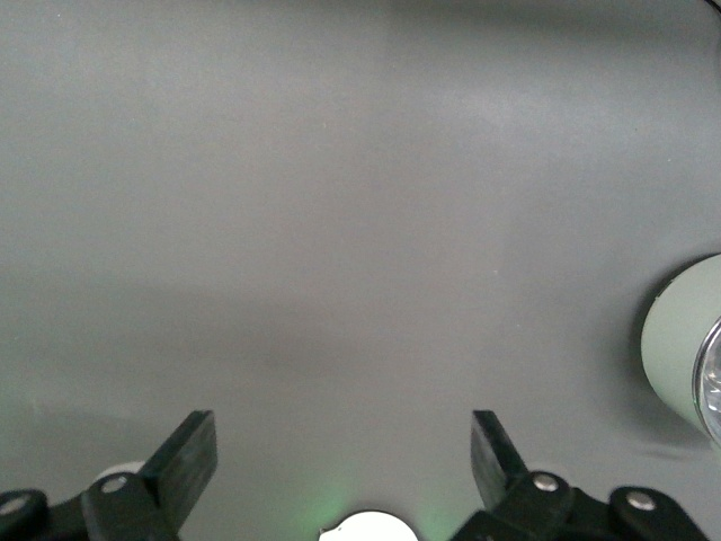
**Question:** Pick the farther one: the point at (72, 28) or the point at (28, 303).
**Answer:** The point at (28, 303)

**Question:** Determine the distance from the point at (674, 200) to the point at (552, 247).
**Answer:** Approximately 0.164 meters

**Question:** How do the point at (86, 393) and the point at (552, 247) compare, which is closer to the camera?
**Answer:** The point at (552, 247)

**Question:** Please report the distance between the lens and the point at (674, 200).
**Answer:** Approximately 0.566 meters

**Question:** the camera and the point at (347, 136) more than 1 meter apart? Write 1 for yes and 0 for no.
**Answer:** 0

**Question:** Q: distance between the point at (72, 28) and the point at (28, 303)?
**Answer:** Approximately 0.413 meters

